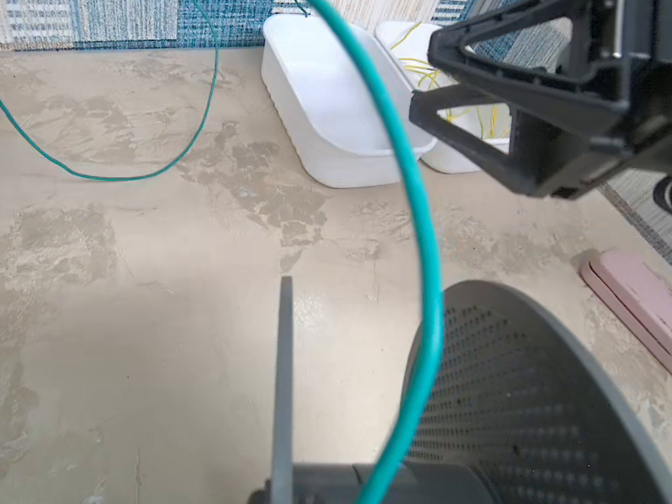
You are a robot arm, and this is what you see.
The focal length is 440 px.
depth from camera for pixel (x=301, y=310)
A rough figure will do.
40 cm.

Report the depth value at pixel (x=174, y=501). A rough figure will do.
28 cm.

Measure how far pixel (x=174, y=501) and pixel (x=301, y=310) are from each other. A rough figure will do.
18 cm.

Taking 50 cm as the threshold, is pixel (x=224, y=354) beyond it from the camera?
No.

For pixel (x=85, y=491) and pixel (x=241, y=136), whose distance to the camera is larger?
Pixel (x=241, y=136).

Looking at this photo, what's the depth of pixel (x=583, y=251)? A rough figure will do.
61 cm.

Can you tell how far pixel (x=665, y=443) is from the camera? A rough figure will do.
47 cm.

